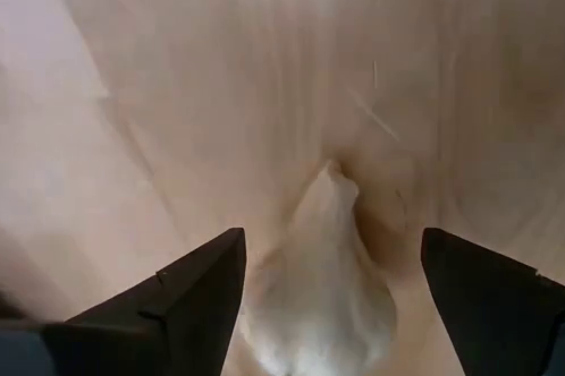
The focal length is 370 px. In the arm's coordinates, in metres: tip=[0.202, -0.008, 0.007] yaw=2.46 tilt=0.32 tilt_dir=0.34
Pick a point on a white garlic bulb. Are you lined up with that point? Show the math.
White garlic bulb: pixel (317, 285)
Where the gripper would land: (336, 251)
Gap right in the image ≈ -0.005 m
Gap up in the image ≈ -0.007 m
Image right, in the arm's axes = (cos(yaw), sin(yaw)) = (cos(2.46), sin(2.46)) = (-0.777, 0.630)
Image up, in the arm's axes = (-sin(yaw), cos(yaw)) = (-0.630, -0.777)
Move = gap right · image right + gap up · image up = -0.005 · (-0.777, 0.630) + (-0.007) · (-0.630, -0.777) = (0.008, 0.002) m
New position = tip + move = (0.202, -0.008) + (0.008, 0.002) = (0.210, -0.006) m
Distance to move = √(0.008² + 0.002²) = 0.008 m
Lined up (within 0.02 m)? 0.008 < 0.02, so yes
